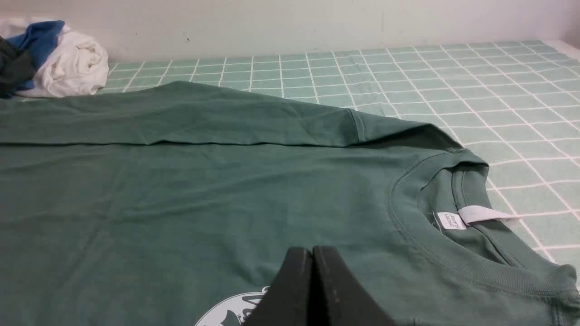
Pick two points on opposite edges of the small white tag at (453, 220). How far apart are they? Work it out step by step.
True span ≈ 1.9 cm
Opposite edges: (440, 220), (462, 220)
Span in the image = 462 − 440 = 22 px
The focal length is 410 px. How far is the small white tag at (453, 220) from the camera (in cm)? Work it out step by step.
Distance = focal length × true span / span in the image = 410 × 1.9 / 22 = 35.4 cm
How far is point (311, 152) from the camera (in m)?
0.459
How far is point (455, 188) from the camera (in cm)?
39.6
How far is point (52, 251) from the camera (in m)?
0.346
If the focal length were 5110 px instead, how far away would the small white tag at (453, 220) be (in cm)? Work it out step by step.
Distance = focal length × true span / span in the image = 5110 × 1.9 / 22 = 441.3 cm
